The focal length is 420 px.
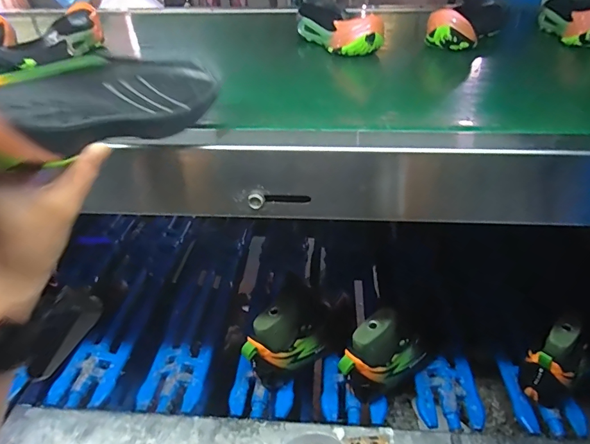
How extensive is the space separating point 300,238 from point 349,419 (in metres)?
0.420

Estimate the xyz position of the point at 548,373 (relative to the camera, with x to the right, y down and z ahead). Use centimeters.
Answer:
(35.9, 21.4, 58.1)

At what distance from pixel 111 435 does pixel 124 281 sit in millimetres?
345

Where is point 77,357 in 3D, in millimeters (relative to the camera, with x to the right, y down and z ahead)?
(-371, 232, 718)

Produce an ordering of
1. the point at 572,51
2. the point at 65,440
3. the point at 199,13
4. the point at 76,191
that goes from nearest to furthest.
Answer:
1. the point at 76,191
2. the point at 65,440
3. the point at 572,51
4. the point at 199,13

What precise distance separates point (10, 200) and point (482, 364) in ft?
2.652

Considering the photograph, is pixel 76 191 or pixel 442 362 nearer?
pixel 76 191

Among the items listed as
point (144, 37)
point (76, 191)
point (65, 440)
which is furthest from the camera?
point (144, 37)

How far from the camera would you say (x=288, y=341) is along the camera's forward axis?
624mm

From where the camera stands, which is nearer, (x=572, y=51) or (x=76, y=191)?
(x=76, y=191)

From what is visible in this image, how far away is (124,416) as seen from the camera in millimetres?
587

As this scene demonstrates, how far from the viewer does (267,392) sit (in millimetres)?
640

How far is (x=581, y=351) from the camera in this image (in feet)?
1.966

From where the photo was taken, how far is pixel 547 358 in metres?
0.561

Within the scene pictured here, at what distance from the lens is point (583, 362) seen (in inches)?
23.91

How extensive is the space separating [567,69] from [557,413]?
21.23 inches

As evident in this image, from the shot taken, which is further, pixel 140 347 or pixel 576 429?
pixel 140 347

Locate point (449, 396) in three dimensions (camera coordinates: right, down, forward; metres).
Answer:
(0.234, 0.263, 0.625)

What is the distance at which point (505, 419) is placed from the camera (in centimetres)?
70.5

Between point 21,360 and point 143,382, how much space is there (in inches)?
16.27

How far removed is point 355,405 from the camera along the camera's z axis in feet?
2.030

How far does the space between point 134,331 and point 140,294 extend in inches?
3.48

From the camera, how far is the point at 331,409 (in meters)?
0.619
